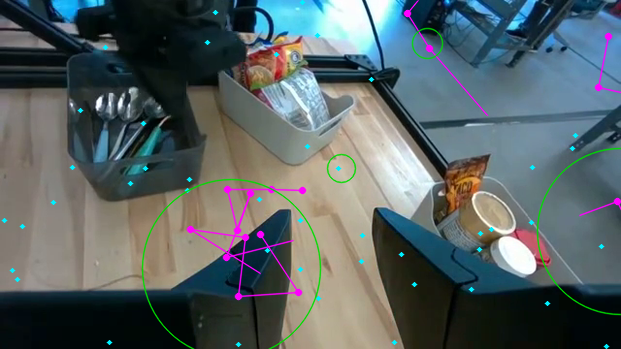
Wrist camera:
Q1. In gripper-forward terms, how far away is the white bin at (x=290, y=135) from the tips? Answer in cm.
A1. 33.3

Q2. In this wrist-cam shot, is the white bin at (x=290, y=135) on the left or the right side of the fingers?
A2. left

